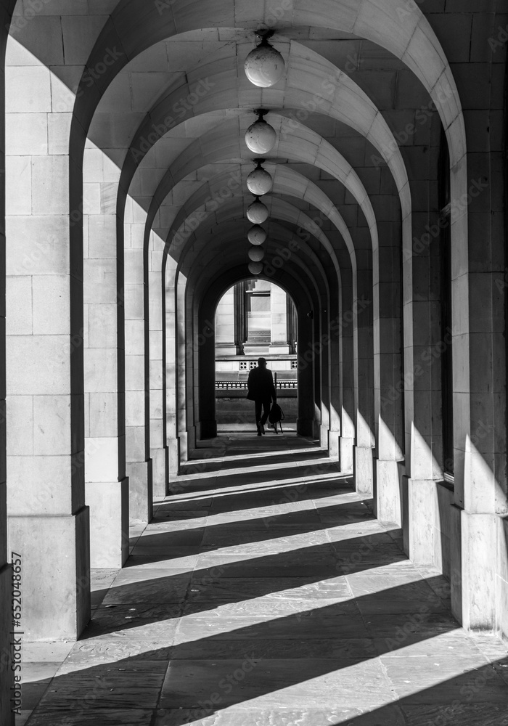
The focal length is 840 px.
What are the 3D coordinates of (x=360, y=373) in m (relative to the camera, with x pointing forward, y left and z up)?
(12.23, -1.55, -0.15)

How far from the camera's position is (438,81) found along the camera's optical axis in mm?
6523

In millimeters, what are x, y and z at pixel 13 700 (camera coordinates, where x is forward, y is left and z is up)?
(4238, 1219, -1712)

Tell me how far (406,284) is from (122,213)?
2959mm

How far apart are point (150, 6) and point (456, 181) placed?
9.14 feet

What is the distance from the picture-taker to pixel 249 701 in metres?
4.59

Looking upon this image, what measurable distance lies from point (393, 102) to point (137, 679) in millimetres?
5936

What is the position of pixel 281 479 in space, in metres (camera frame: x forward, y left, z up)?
(14.30, -0.48, -1.99)

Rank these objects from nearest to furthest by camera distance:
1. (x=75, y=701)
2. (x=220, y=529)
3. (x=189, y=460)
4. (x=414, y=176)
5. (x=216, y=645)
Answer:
(x=75, y=701) < (x=216, y=645) < (x=414, y=176) < (x=220, y=529) < (x=189, y=460)

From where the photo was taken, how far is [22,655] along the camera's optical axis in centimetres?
552

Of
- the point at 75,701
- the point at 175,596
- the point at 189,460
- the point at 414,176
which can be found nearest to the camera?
the point at 75,701

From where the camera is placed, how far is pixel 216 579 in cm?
739

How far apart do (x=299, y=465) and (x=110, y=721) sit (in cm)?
1208

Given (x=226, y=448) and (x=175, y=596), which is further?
(x=226, y=448)

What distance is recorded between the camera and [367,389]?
12148 millimetres

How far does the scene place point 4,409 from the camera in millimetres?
4148

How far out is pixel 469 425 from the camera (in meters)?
6.03

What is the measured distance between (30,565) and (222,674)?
5.58ft

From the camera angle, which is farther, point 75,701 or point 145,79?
point 145,79

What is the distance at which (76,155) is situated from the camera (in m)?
6.27

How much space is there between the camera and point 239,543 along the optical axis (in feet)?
29.5

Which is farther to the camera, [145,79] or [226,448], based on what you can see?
[226,448]

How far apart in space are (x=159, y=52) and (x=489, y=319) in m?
4.37
